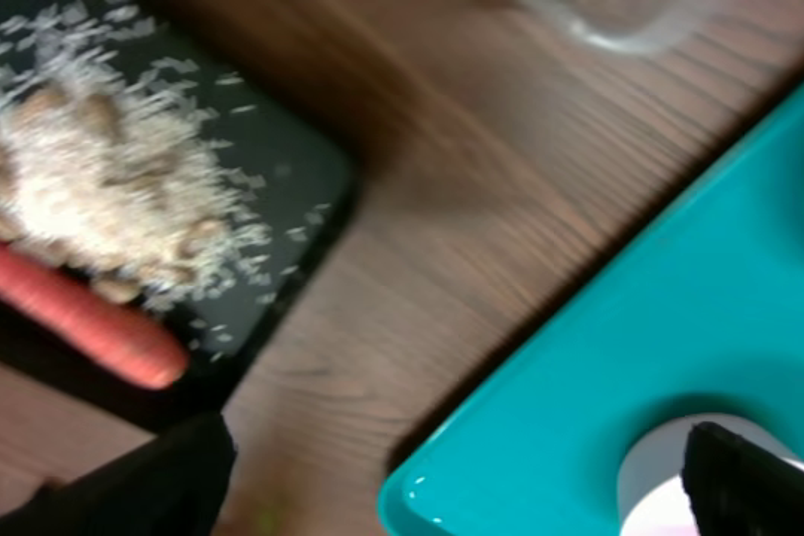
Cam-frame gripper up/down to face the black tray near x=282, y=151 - Up
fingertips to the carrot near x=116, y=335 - 22.3 centimetres
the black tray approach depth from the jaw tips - 15.2 centimetres
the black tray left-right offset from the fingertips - Left by 8.2 centimetres
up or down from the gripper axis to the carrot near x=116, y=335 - Down
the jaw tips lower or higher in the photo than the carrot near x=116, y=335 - Lower
